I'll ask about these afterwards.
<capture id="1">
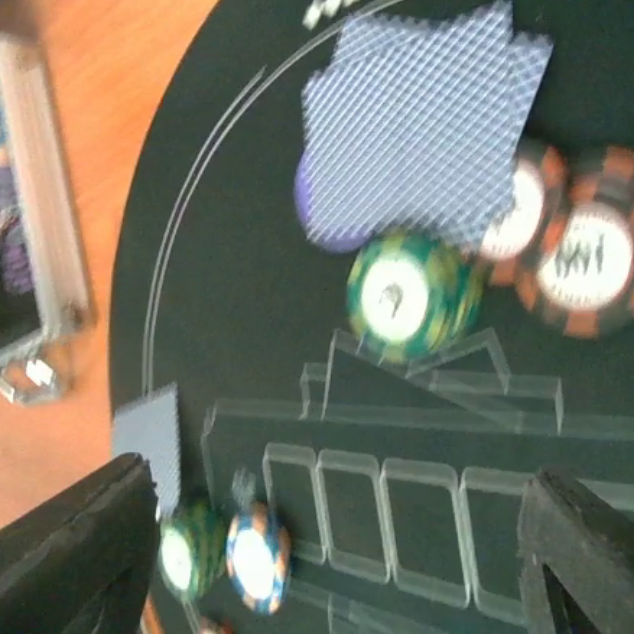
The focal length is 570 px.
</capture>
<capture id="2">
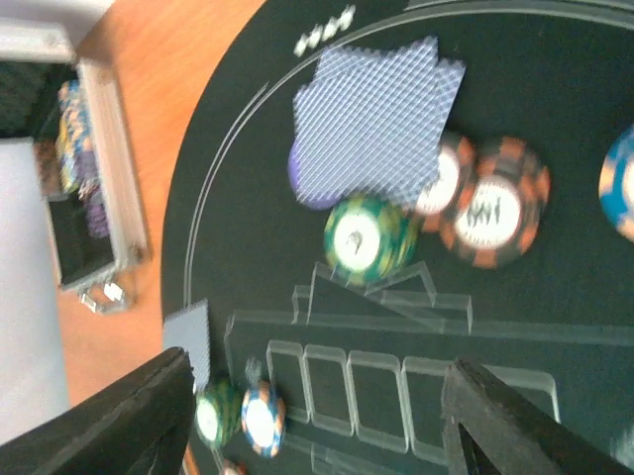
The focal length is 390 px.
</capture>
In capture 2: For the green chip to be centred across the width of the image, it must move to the right.
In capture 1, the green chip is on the left.
